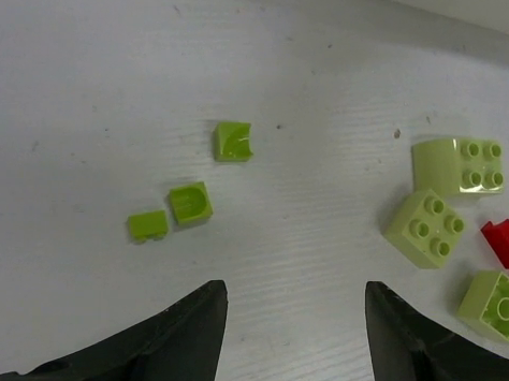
**Question:** If the lime green lego brick at <450, 165> must end up exactly halfway across the photo, which way does it travel, left or right?
**Answer:** Left.

**Question:** Suppose a light puff of air blows the lime green lego brick at <450, 165> slightly toward the camera's left. Do the lime green lego brick at <450, 165> and the curved lime brick at <190, 201> end up further apart or closer together?
**Answer:** Closer together.

